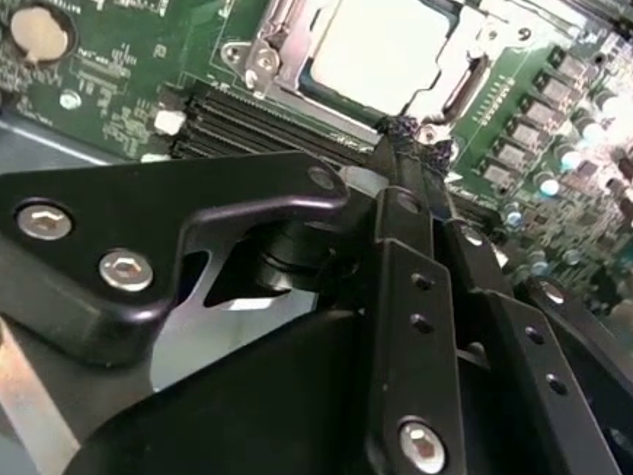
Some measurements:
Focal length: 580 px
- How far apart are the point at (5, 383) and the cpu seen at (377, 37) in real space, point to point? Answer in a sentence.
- Between the point at (5, 383) and the cpu seen at (377, 37), the distance is 16.6 cm.
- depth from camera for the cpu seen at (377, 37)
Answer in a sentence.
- The camera sees the cpu seen at (377, 37) at a depth of 20.1 cm.
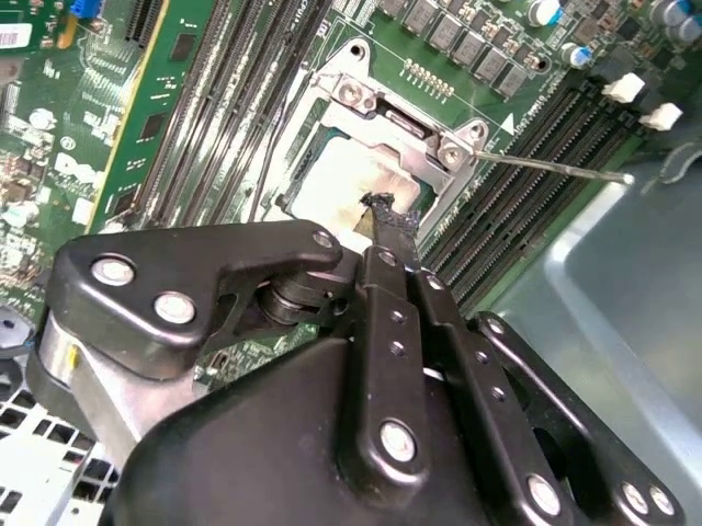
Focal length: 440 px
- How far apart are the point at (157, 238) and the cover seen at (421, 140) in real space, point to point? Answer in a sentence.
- Between the point at (157, 238) and the cover seen at (421, 140), the distance is 11.6 cm.
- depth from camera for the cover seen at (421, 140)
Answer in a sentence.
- The camera sees the cover seen at (421, 140) at a depth of 17.0 cm.
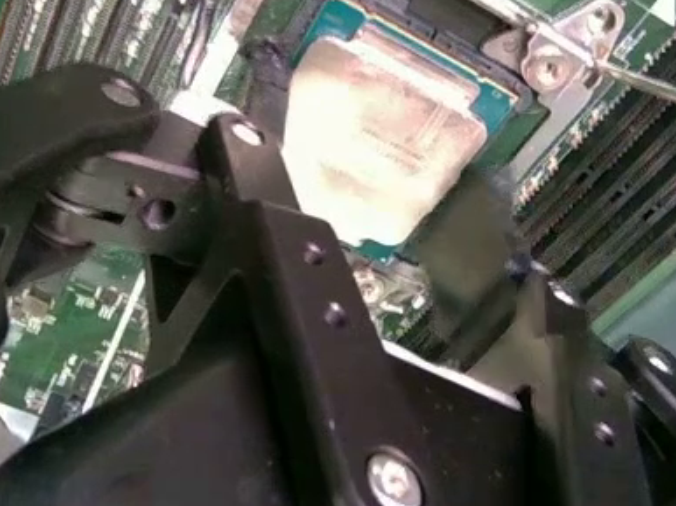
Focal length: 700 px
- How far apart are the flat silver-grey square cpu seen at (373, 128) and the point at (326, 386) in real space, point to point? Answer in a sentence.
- Between the flat silver-grey square cpu seen at (373, 128) and the point at (326, 386), the distance is 8.5 cm.
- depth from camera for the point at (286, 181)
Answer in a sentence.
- The camera sees the point at (286, 181) at a depth of 10.3 cm.
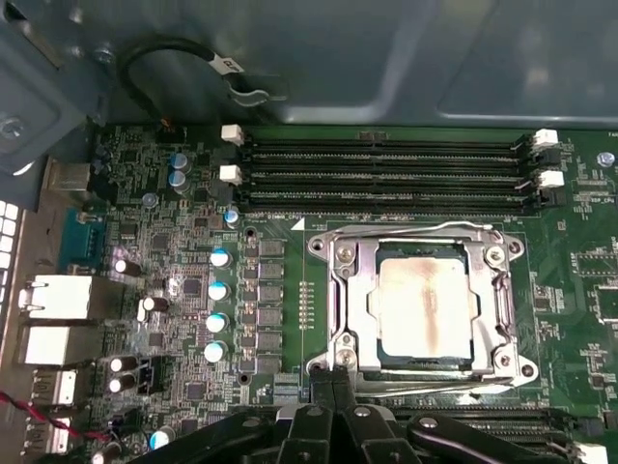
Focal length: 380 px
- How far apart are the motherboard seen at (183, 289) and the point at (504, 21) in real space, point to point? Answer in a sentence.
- Between the motherboard seen at (183, 289) and the point at (504, 21), the distance is 16.5 cm.
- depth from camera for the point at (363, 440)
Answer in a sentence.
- The camera sees the point at (363, 440) at a depth of 9.5 cm.
